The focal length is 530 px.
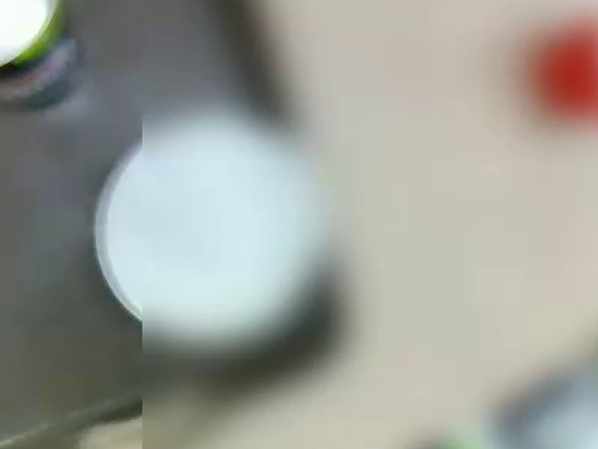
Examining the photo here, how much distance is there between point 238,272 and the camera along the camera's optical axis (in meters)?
0.327

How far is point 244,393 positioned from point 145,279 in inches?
3.97

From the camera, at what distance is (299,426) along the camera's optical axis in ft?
1.154

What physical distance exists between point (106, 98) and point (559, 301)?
0.384m

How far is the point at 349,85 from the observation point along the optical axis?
1.105 ft

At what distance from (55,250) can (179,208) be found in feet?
0.262

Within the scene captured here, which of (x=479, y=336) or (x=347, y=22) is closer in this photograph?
(x=347, y=22)

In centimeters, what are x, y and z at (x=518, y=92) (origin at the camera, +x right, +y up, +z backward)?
(17.0, 10.4, -37.6)

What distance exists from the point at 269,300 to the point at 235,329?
2.8 centimetres

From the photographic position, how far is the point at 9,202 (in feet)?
0.925

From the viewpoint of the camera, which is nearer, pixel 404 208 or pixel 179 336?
pixel 179 336

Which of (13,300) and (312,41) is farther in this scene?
(312,41)

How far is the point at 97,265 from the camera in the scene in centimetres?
30.1

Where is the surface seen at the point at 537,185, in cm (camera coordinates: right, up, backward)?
(19.0, 3.3, -39.1)

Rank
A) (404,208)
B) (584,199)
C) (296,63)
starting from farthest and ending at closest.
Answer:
1. (584,199)
2. (404,208)
3. (296,63)

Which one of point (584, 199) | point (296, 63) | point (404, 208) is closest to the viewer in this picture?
point (296, 63)

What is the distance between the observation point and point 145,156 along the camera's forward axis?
0.304 metres

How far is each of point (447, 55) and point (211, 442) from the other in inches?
12.46

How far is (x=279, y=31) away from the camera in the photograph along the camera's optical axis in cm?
32.0

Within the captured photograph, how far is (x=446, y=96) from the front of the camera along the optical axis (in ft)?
1.175

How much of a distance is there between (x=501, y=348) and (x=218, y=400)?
9.00 inches

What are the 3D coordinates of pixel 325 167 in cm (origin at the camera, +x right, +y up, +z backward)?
(1.7, 3.7, -33.8)

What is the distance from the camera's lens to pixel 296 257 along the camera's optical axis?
33.7 cm
